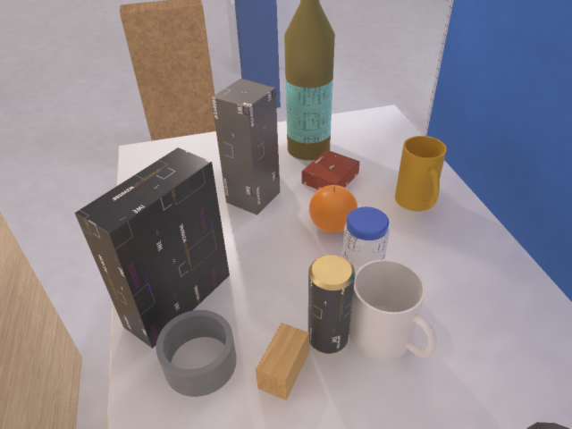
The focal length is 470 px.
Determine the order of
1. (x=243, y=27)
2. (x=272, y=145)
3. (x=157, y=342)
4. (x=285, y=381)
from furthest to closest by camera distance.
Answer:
(x=243, y=27) → (x=272, y=145) → (x=157, y=342) → (x=285, y=381)

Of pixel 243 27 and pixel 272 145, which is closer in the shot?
pixel 272 145

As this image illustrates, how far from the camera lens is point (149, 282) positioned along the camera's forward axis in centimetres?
55.7

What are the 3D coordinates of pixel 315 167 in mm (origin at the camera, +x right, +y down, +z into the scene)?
(53, -86, 859)

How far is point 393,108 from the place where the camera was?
1078 mm

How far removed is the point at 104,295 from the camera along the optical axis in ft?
5.221

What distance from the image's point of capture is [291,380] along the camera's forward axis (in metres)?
0.550

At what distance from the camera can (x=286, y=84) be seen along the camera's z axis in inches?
33.72

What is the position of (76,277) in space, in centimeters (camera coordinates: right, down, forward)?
(-74.3, 22.3, 165.6)

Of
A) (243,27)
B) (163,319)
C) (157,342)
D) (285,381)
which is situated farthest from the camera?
(243,27)

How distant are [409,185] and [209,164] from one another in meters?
0.366

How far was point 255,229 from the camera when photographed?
78.1 centimetres

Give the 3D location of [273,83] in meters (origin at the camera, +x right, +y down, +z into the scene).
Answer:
(-0.063, -0.687, 2.451)

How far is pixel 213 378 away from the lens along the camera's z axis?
54.6 cm

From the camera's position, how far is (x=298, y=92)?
2.748ft

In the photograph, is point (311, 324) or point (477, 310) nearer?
point (311, 324)

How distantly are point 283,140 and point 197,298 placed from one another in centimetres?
44.5

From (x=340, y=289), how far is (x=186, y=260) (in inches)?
8.22

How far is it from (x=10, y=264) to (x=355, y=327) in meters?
0.828

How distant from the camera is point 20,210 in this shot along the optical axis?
1945 millimetres

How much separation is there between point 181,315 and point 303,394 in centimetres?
17.9

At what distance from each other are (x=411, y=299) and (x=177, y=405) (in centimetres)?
31.7
